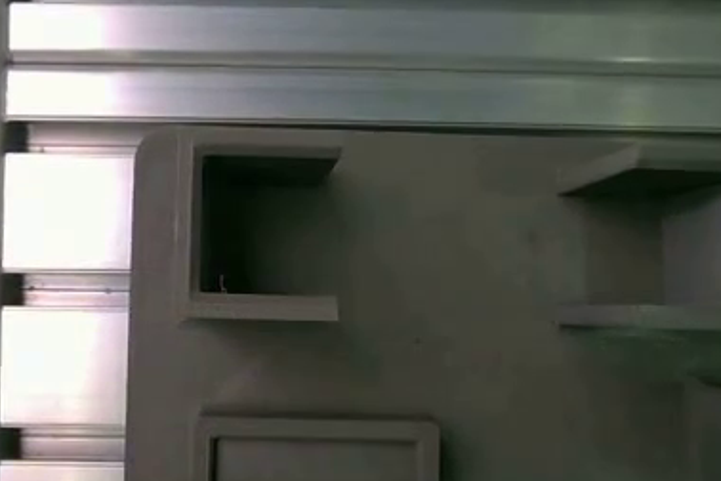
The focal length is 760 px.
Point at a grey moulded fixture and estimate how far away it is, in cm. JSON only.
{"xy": [687, 222], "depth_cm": 18.0}
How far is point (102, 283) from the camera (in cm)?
20.0
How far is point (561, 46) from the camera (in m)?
0.202
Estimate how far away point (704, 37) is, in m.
0.203
